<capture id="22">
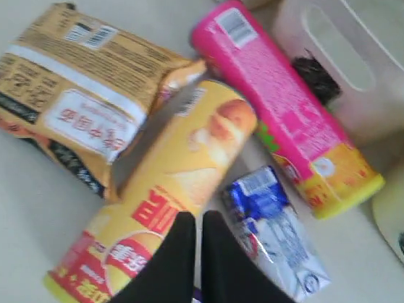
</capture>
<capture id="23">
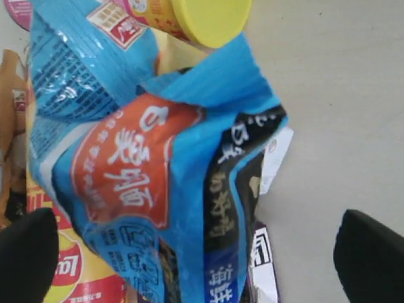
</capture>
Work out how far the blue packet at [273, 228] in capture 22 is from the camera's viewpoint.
30.0 centimeters.
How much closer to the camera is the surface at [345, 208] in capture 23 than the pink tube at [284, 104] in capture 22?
13.2 centimeters.
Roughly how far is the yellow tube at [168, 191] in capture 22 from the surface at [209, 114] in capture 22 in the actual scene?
7.1 centimeters.
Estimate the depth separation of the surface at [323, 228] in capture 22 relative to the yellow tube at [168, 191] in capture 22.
9.3 centimeters.
